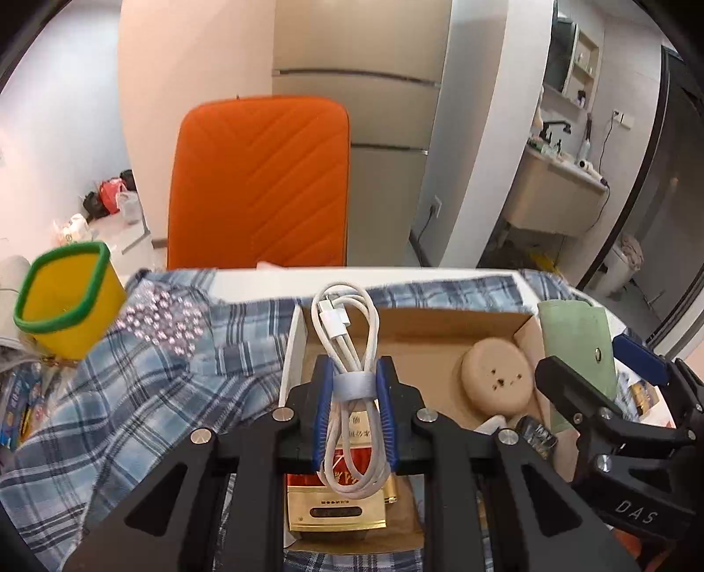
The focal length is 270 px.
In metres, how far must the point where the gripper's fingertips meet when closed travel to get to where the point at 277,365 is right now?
0.111

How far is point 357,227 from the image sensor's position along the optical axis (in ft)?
3.251

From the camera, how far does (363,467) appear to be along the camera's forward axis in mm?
132

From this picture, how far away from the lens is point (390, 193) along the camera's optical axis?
35.54 inches

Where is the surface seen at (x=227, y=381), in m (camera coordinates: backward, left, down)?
(-0.200, 0.102, 0.073)

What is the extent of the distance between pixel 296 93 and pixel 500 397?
83.1 centimetres

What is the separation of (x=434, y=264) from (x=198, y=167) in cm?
118.6

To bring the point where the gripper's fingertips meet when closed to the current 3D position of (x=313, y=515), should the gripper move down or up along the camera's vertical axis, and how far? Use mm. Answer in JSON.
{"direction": "down", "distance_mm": 89}

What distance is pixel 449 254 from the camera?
1.257m

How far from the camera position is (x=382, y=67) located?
57.3cm

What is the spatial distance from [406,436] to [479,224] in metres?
1.270

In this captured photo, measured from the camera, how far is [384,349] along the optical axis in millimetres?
236

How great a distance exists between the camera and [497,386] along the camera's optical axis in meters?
0.202

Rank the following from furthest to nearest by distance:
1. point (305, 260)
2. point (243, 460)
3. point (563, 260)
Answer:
point (563, 260)
point (305, 260)
point (243, 460)

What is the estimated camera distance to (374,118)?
69.7 centimetres

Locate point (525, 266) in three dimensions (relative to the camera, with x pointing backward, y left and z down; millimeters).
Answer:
(-1612, -1225, -188)

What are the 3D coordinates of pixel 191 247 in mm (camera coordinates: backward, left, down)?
(-485, 330, -96)

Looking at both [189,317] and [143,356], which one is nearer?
[143,356]

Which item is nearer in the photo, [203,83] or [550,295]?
[550,295]

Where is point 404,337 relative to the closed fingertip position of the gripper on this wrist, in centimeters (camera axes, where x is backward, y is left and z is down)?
(-11.5, -5.0, 0.6)

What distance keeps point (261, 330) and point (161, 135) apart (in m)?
1.404

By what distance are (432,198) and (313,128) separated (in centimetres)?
107.9

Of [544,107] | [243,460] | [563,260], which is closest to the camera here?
[243,460]

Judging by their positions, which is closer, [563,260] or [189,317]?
[189,317]

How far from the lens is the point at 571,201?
103.4 cm

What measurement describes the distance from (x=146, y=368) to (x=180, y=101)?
1358 millimetres

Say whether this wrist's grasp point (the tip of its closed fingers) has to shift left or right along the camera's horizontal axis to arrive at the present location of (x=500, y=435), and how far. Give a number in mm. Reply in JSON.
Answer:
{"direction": "right", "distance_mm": 44}
